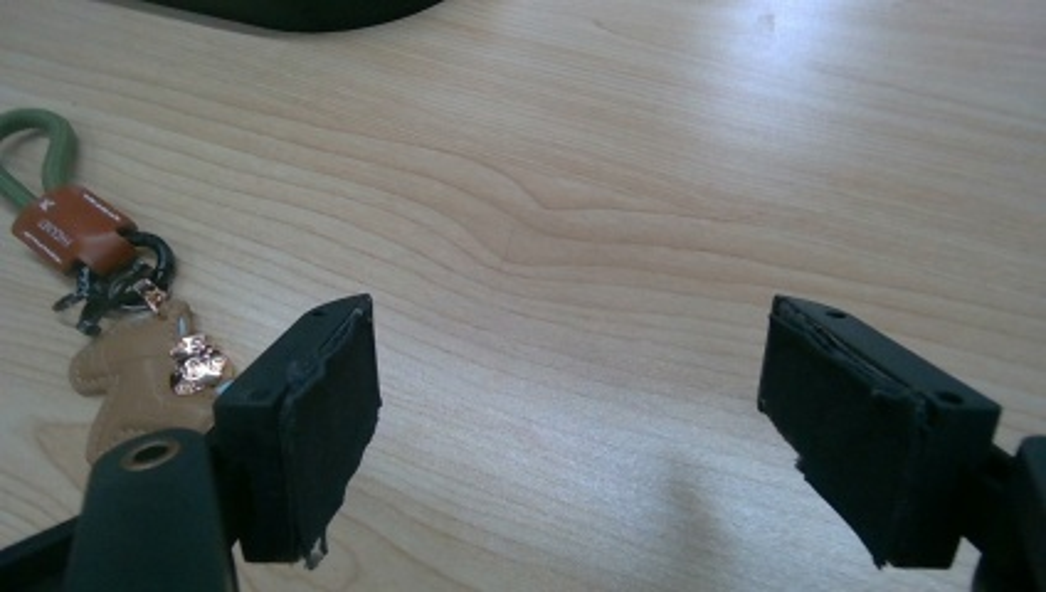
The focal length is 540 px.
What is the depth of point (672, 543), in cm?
12.3
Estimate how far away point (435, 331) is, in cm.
15.6
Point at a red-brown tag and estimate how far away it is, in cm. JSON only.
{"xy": [70, 225], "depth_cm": 17.1}
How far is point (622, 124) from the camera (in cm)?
20.0
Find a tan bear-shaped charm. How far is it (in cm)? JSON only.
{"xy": [124, 368], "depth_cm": 14.9}
